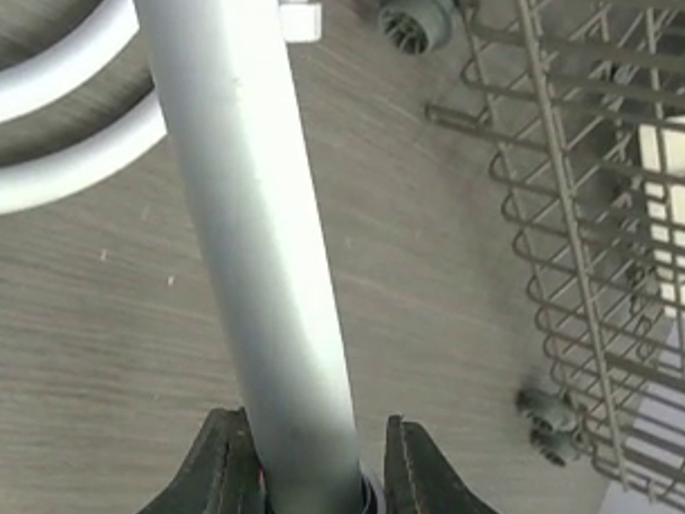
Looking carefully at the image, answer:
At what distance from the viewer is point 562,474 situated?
2.343 ft

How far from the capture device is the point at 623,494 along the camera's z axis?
836mm

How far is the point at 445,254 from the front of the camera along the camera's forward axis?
49.2cm

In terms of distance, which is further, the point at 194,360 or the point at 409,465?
the point at 194,360

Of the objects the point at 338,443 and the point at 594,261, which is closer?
the point at 338,443

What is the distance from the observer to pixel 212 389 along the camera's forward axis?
381 mm

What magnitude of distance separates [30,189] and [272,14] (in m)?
0.204

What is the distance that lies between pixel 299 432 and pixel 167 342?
0.813 ft

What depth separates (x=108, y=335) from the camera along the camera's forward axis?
33.2 cm

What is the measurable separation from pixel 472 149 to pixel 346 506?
0.376 meters

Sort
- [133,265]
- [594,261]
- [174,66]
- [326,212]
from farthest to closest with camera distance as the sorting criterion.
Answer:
[594,261]
[326,212]
[133,265]
[174,66]

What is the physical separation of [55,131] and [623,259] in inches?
16.67

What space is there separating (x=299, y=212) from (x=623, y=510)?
827 millimetres

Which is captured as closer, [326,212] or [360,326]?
[326,212]

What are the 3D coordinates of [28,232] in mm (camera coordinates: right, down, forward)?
(-105, -8, 296)

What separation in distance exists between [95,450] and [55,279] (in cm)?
7.5

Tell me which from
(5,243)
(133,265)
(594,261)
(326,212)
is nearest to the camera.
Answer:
(5,243)

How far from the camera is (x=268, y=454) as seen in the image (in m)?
0.120

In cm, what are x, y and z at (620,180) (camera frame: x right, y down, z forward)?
(17.1, -4.6, 54.6)

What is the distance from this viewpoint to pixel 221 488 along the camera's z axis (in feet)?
0.343

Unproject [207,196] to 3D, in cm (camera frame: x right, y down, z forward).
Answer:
(-1.5, -0.7, 10.0)

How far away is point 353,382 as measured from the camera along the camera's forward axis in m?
0.458

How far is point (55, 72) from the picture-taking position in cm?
26.9
